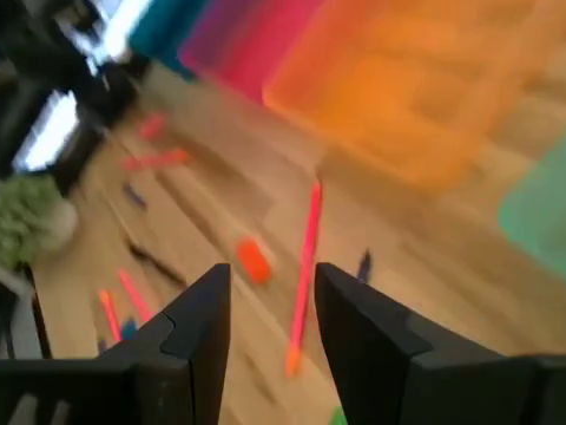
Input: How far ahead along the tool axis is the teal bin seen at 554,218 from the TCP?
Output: 139 millimetres
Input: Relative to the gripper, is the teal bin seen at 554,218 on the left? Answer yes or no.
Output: no
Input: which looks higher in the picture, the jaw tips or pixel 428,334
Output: the jaw tips
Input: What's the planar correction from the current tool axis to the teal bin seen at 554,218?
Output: right: 198 millimetres, then down: 36 millimetres
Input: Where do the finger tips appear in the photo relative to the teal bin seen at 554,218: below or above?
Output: below
